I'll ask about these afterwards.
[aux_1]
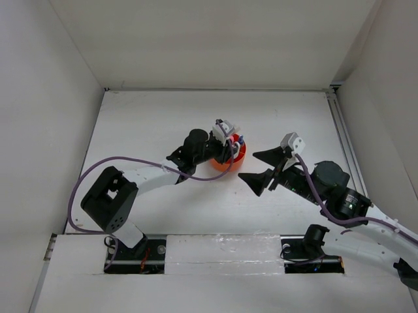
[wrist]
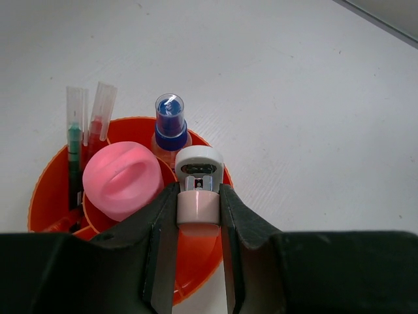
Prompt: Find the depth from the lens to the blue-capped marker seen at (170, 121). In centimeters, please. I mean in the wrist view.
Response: 15.2 cm

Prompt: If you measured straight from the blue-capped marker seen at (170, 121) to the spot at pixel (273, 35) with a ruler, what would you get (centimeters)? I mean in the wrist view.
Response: 33.8 cm

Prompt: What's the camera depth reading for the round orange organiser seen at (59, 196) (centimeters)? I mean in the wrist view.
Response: 19.9 cm

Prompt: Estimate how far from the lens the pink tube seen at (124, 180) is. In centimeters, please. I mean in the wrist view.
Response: 13.0 cm

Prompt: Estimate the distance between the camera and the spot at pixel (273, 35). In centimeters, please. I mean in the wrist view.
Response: 40.9 cm

